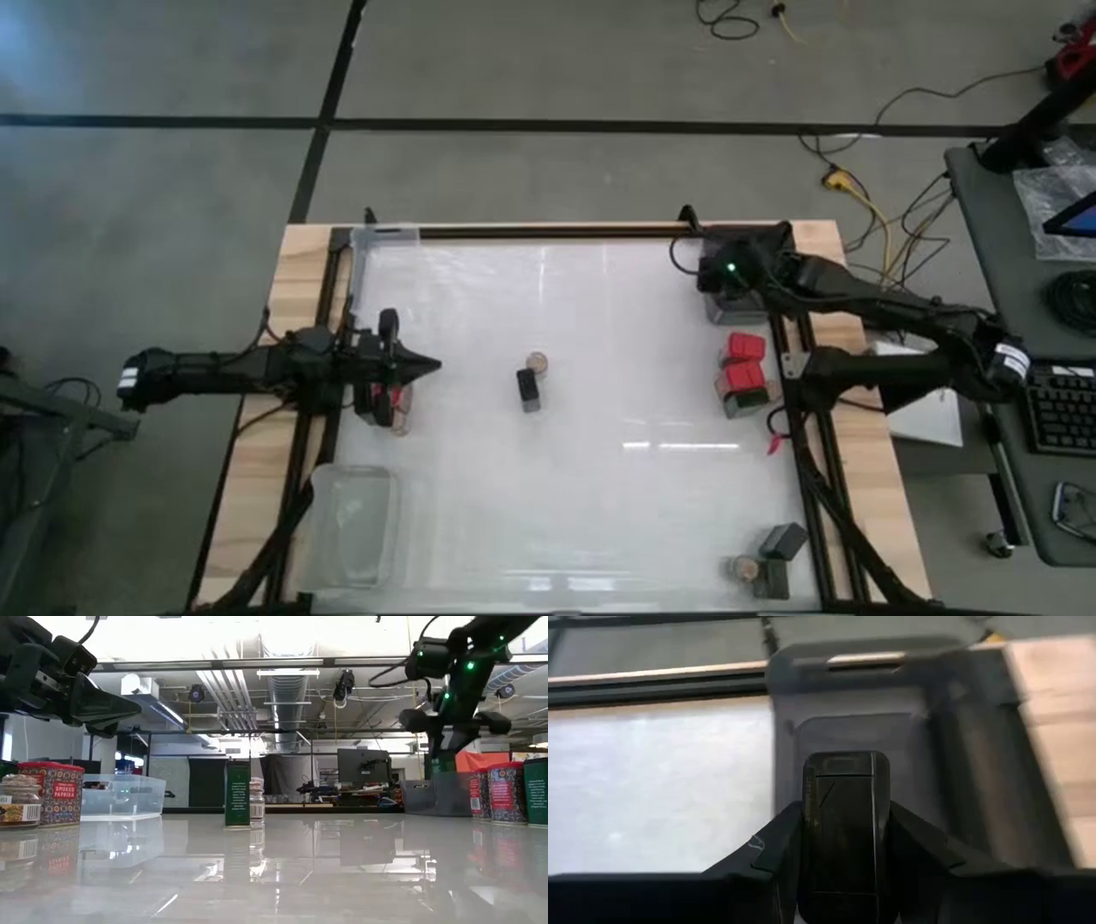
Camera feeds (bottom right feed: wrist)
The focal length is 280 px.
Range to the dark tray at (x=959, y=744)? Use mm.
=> about 230mm
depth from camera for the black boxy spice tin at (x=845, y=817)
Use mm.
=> about 90mm
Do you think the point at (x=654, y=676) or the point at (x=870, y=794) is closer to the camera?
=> the point at (x=870, y=794)
